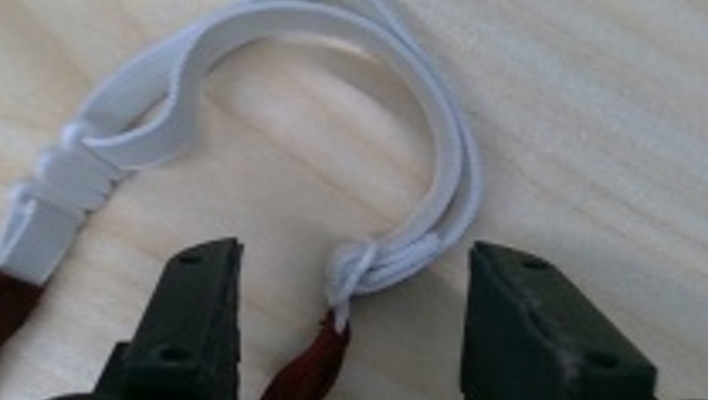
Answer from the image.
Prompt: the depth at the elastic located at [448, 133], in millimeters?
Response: 123 mm

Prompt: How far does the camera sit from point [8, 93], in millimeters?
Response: 123 mm

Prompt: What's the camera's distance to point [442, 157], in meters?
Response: 0.124 m

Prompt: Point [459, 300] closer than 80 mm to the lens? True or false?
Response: False

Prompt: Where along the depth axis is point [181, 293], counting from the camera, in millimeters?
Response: 80 mm

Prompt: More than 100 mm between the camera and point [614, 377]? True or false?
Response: False

